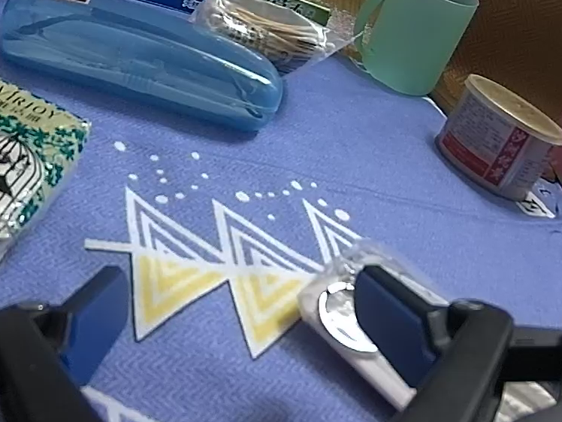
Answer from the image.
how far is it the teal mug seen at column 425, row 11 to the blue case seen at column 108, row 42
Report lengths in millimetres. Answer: approximately 288 millimetres
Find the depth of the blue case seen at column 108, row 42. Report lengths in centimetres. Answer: approximately 26.3 centimetres
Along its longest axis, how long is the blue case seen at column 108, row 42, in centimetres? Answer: approximately 14.4 centimetres
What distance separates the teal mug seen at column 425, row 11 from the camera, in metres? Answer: approximately 0.444 metres
